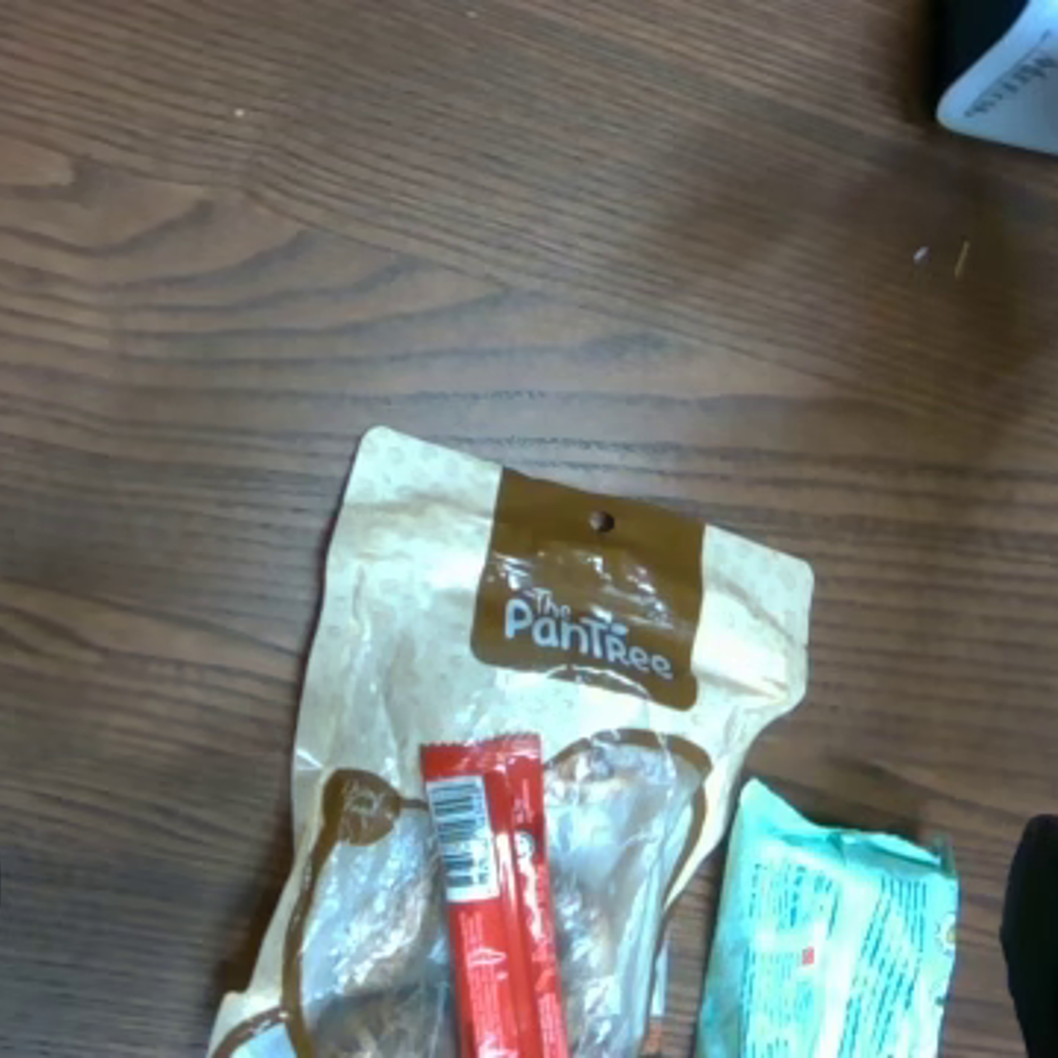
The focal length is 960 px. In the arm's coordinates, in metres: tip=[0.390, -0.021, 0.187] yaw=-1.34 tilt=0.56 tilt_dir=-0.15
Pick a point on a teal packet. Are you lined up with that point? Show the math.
Teal packet: at (841, 897)
Where the gripper would land: (340, 690)
Offset right in the image: about 0.029 m
Offset up in the image: about 0.000 m
Image right, in the arm's axes = (cos(yaw), sin(yaw)) = (cos(-1.34), sin(-1.34)) = (0.229, -0.973)
Image up, in the arm's axes = (-sin(yaw), cos(yaw)) = (0.973, 0.229)
Move = offset right * image right + offset up * image up = 0.029 * (0.229, -0.973) + 0.000 * (0.973, 0.229) = (0.007, -0.028) m
Goal = tip + move = (0.390, -0.021) + (0.007, -0.028) = (0.397, -0.049) m
Distance to move = sqrt(0.007^2 + (-0.028)^2) = 0.029 m
Lined up (within 0.02 m)? 0.029 >= 0.02, so no
